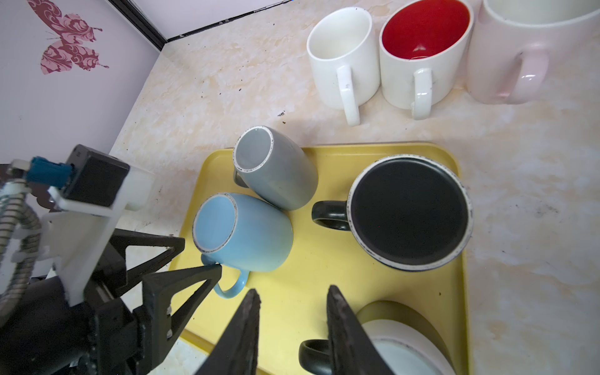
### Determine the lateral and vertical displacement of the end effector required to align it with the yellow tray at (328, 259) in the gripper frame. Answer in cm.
4.2 to the right, 10.5 down

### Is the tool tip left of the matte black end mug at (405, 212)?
yes

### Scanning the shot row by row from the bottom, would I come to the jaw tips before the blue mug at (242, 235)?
yes

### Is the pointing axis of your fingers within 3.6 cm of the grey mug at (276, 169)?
yes

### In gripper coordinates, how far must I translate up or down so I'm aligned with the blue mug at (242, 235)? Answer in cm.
4.9 down

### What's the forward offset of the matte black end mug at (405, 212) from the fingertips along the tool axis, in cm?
6.5

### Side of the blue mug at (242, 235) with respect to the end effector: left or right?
left

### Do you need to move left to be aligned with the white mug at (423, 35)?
no

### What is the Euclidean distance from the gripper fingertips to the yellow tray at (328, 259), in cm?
16.9

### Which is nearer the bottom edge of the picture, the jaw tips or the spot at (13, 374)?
the spot at (13, 374)

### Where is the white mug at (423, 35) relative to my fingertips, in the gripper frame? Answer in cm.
16.0 to the right, 12.1 up, 24.5 forward

